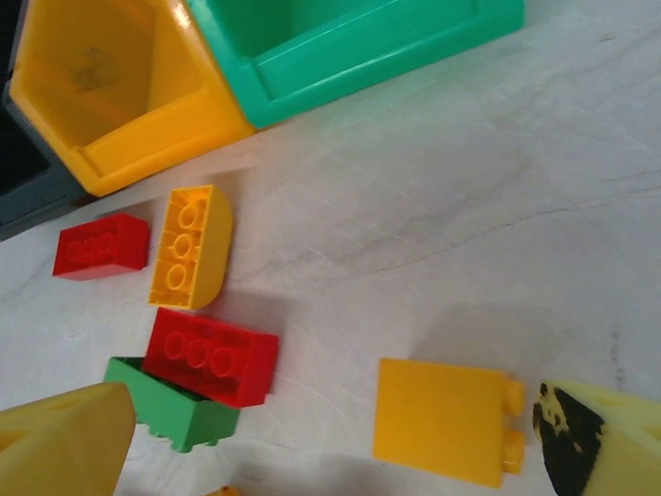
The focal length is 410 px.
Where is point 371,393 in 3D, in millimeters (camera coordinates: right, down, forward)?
(19, 59, 166)

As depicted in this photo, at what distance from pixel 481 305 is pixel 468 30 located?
0.104 m

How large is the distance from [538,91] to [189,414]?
195mm

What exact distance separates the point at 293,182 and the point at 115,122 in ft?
0.447

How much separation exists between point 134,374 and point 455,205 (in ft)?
0.542

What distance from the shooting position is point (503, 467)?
0.382ft

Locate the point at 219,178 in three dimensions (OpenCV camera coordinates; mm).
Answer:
(-63, -42, 239)

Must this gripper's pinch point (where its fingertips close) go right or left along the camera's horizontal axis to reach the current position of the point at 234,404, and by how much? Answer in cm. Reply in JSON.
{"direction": "left", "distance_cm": 4.0}

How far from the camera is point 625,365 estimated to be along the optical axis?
129 millimetres

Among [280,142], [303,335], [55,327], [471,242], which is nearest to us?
[471,242]

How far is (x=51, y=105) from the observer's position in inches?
8.85

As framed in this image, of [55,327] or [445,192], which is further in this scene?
[55,327]

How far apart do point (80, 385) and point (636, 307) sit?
294 millimetres

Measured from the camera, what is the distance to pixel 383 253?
0.585ft

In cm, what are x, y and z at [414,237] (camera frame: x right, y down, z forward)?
(3.8, -0.5, 17.3)

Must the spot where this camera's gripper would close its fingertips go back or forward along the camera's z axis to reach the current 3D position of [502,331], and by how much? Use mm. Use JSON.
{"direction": "forward", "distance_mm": 55}

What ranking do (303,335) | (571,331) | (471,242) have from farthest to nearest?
(303,335)
(471,242)
(571,331)

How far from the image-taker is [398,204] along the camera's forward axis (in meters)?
0.181

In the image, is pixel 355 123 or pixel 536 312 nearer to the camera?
pixel 536 312

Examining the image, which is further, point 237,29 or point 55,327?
point 55,327

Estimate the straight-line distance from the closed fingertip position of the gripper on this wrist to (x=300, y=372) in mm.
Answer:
94

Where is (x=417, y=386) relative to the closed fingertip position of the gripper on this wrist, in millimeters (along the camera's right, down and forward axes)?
(27, 8, 34)

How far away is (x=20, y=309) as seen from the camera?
0.312 metres

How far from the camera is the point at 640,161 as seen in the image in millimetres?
140

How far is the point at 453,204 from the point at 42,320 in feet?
0.973

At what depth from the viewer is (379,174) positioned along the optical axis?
18.9 centimetres

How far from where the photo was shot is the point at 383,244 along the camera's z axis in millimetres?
179
